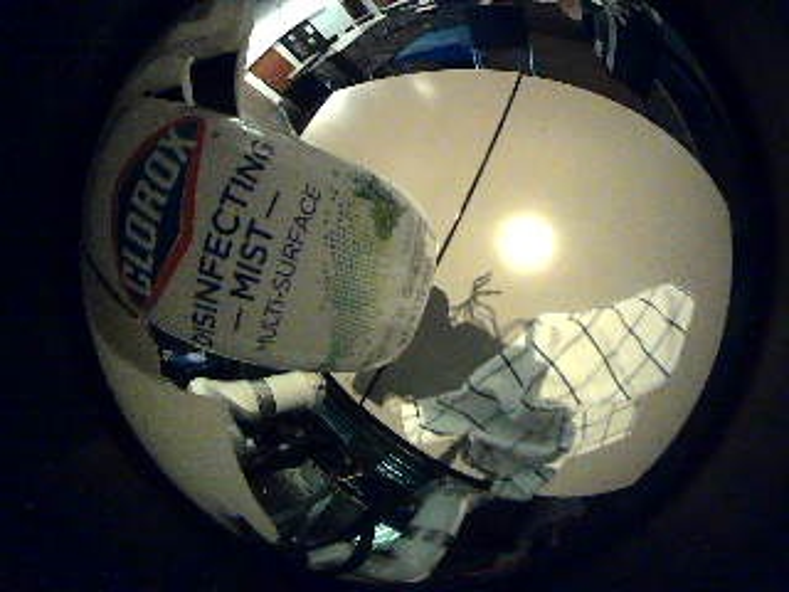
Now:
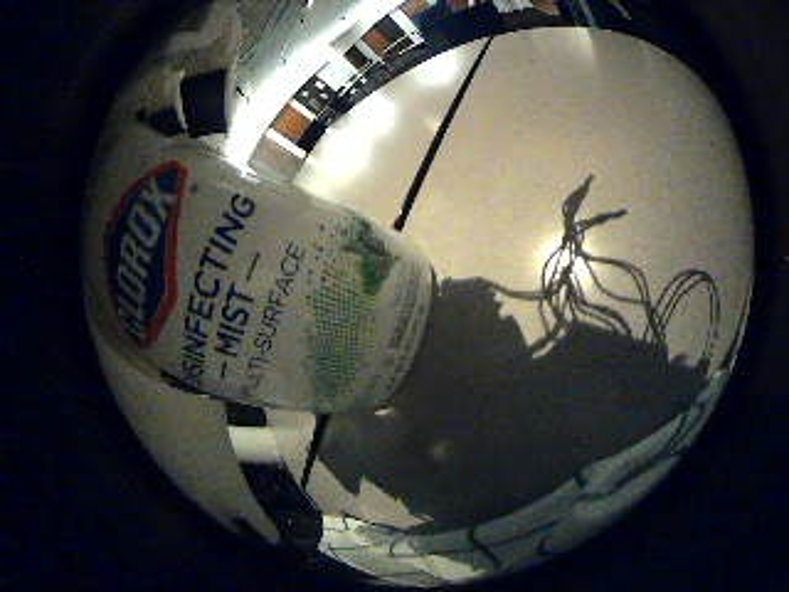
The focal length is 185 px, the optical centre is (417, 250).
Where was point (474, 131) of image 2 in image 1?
[499, 179]
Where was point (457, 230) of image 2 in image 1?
[488, 232]
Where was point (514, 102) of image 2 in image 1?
[524, 166]
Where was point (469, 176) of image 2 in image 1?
[495, 207]
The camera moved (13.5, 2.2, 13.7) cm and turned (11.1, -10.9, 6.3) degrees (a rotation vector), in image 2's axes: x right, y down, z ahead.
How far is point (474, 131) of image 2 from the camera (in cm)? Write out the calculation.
Same point in image 1: (499, 179)
Lens distortion: too large to triangulate
Estimated depth ≈ 14.5 cm
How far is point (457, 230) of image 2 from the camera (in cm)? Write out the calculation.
Same point in image 1: (488, 232)
Lens distortion: small
Corrected for the turn = (488, 232) rotated by (-11.1, 10.9, -6.3) degrees = (531, 257)
Disparity in x = 531 - 457 = 74 px
Pixels from centre = 531 - 417 = 114 px
Depth = (focal length · move right - pixels from centre · move ahead) / disparity = (185 · 13.5 - 114 · 13.7) / 74 = (2497.5 - 1561.8) / 74 = 935.7 / 74 = 12.6 cm
